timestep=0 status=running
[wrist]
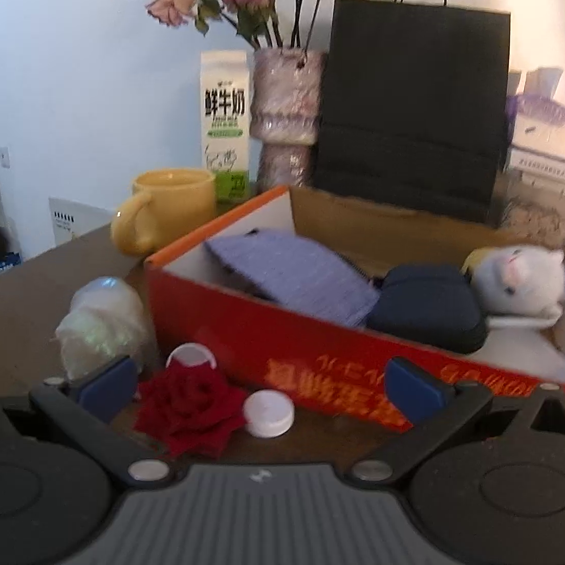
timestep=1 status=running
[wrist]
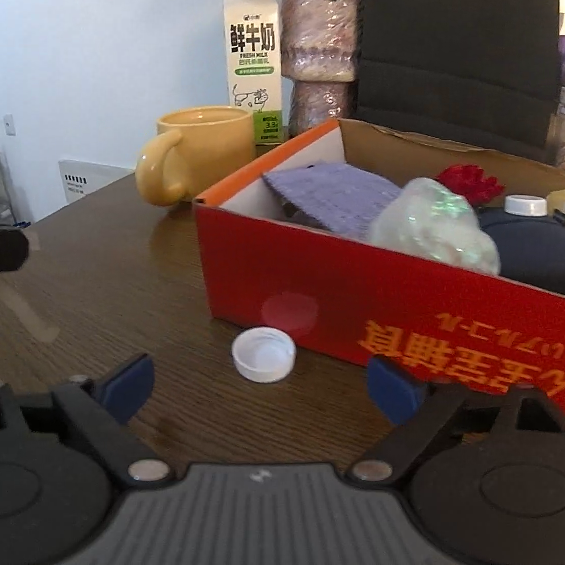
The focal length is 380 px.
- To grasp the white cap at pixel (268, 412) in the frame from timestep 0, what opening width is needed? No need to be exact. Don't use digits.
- thirty millimetres
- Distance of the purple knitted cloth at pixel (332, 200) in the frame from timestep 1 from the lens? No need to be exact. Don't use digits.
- two hundred twenty millimetres
